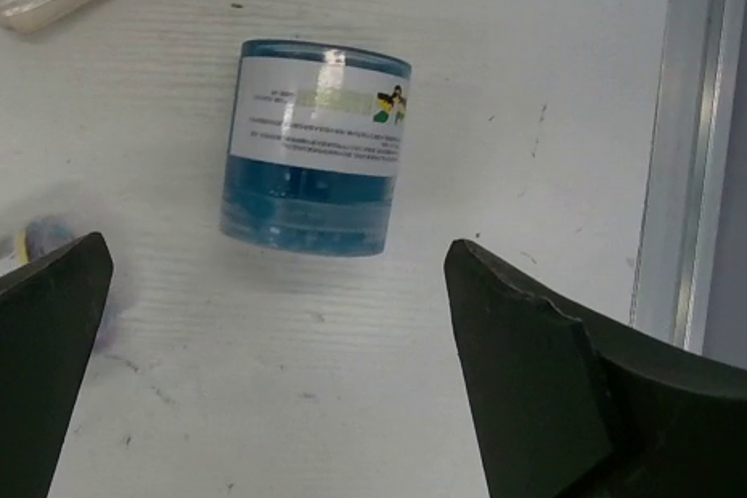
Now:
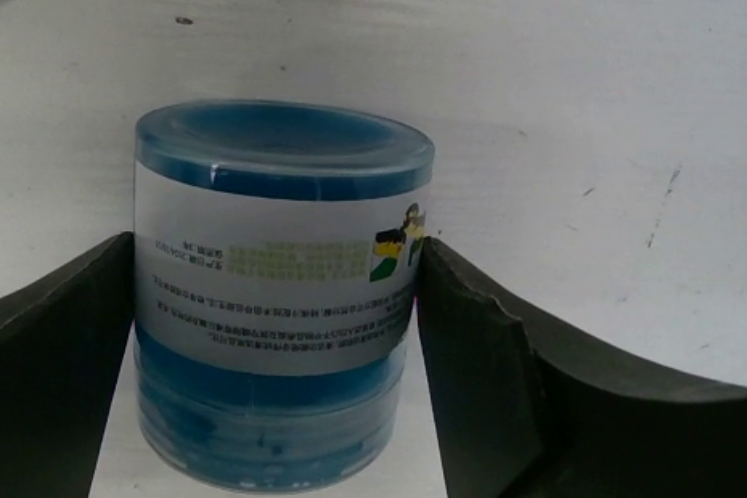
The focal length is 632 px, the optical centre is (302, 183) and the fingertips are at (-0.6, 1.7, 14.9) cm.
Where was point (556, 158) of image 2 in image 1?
[469, 96]
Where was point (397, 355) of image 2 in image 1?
[389, 185]
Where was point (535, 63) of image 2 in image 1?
[451, 36]
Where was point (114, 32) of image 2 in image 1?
[193, 12]
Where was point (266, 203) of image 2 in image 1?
[321, 65]
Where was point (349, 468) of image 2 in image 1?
[354, 250]
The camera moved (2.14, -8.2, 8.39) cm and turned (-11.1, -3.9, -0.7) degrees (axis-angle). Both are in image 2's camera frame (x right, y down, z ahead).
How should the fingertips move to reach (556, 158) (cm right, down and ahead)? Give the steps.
In image 1: (469, 96)
Lens distortion: small
With the camera's turn undone = (469, 96) rotated by (11.1, 3.9, 0.7) degrees = (527, -35)
Parallax in y = -35 − 158 = -193 px
Pixels from centre = -35 − 183 = -218 px
Depth = (focal length × move down − pixels from centre × move ahead) ÷ parallax = (632 × (-8.2) − (-218) × 8.39) ÷ (-193) = (-5182.4 − (-1829.02)) ÷ (-193) = -3353.38 ÷ (-193) = 17.4 cm
Right of the camera = (x − centre x) × depth ÷ focal length = (556 − 302) × 17.4 ÷ 632 = 7.0 cm
Down from the camera = (y − centre y) × depth ÷ focal length = (158 − 183) × 17.4 ÷ 632 = -0.7 cm
Offset = (right, down, depth) − fingertips = (7.0, -0.7, 17.4) − (-0.6, 1.7, 14.9) = (7.6, -2.4, 2.5) cm
Between the fingers? no
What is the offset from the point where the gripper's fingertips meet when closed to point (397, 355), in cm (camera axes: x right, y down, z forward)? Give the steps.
In image 1: (389, 185)
Lens distortion: small
With the camera's turn undone = (389, 185) rotated by (11.1, 3.9, 0.7) degrees = (436, 62)
Parallax in y = 62 − 355 = -293 px
Pixels from centre = 62 − 183 = -121 px
Depth = (focal length × move down − pixels from centre × move ahead) ÷ parallax = (632 × (-8.2) − (-121) × 8.39) ÷ (-293) = (-5182.4 − (-1015.19)) ÷ (-293) = -4167.21 ÷ (-293) = 14.2 cm
Right of the camera = (x − centre x) × depth ÷ focal length = (397 − 302) × 14.2 ÷ 632 = 2.1 cm
Down from the camera = (y − centre y) × depth ÷ focal length = (355 − 183) × 14.2 ÷ 632 = 3.9 cm
Offset = (right, down, depth) − fingertips = (2.1, 3.9, 14.2) − (-0.6, 1.7, 14.9) = (2.7, 2.2, -0.7) cm
Between the fingers? maybe
